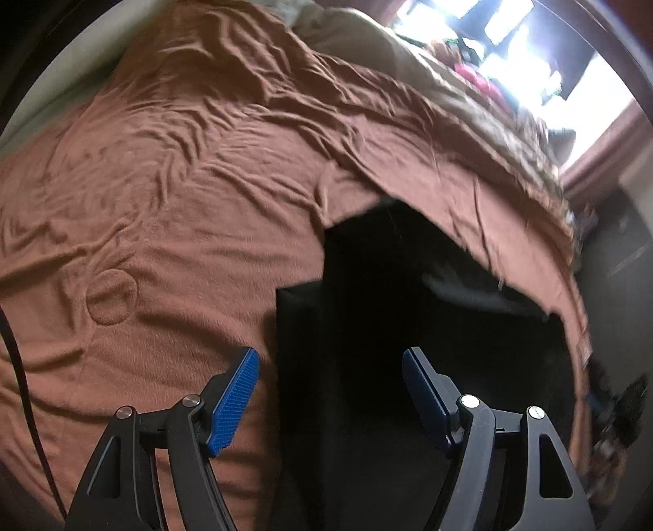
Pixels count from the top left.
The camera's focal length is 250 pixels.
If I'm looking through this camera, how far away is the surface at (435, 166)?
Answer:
Estimated at 19.5 in.
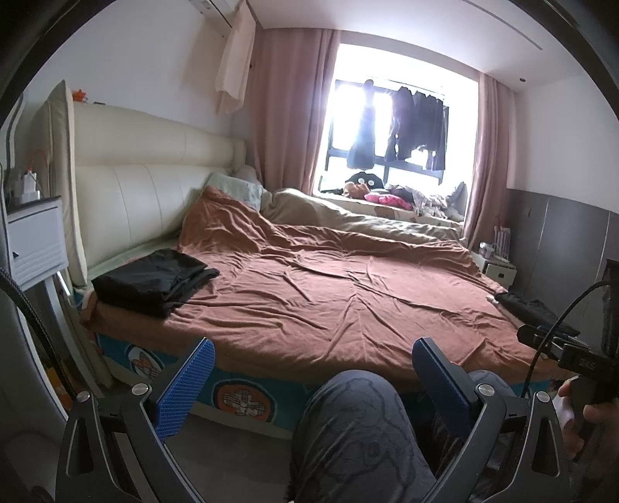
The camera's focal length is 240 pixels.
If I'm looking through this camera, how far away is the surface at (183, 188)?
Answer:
Estimated at 43.5 in.
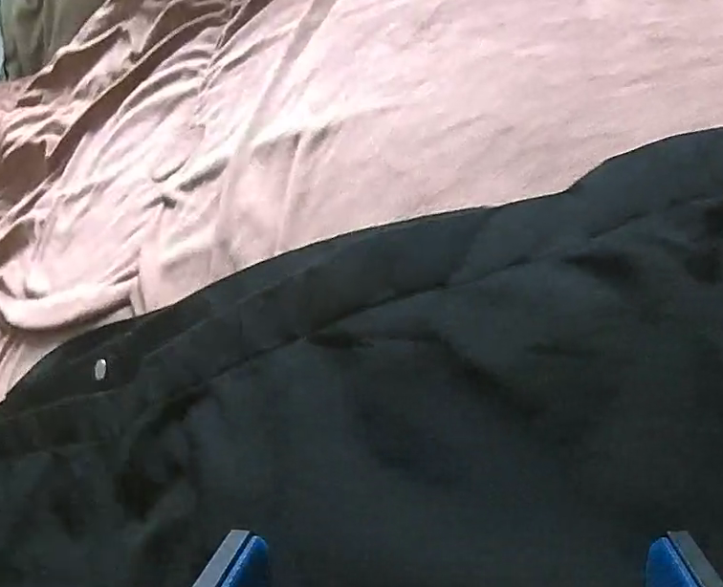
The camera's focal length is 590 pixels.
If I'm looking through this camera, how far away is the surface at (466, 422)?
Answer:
Estimated at 6.2 in.
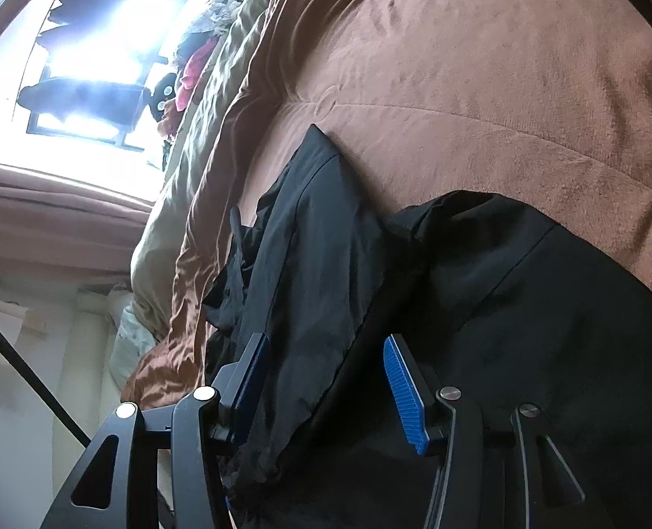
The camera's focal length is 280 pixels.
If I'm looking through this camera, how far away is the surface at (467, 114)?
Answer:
Estimated at 5.4 in.
